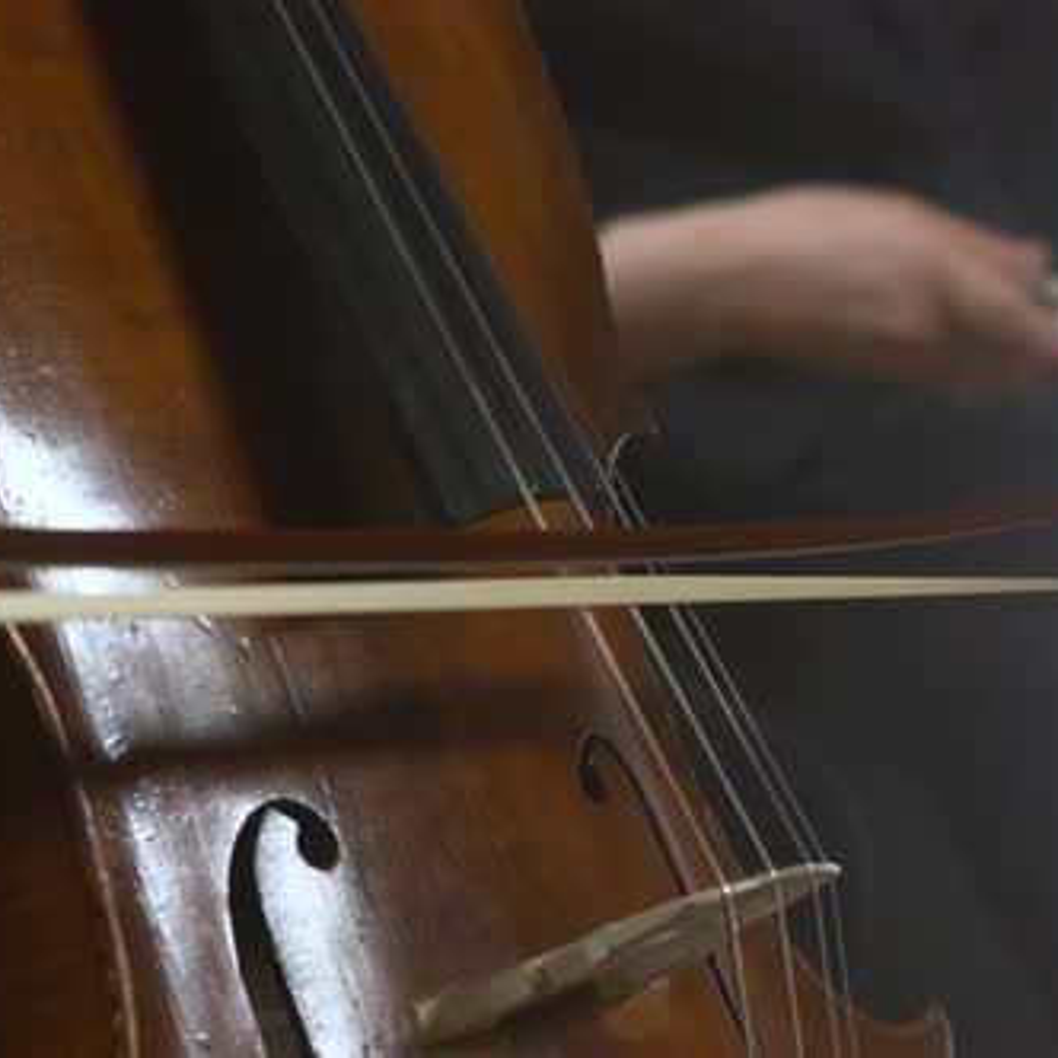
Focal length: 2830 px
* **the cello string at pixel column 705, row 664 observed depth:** 74 cm
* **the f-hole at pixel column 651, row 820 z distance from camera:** 68 cm
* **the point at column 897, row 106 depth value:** 108 cm
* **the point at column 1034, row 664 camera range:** 98 cm
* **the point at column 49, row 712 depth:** 61 cm
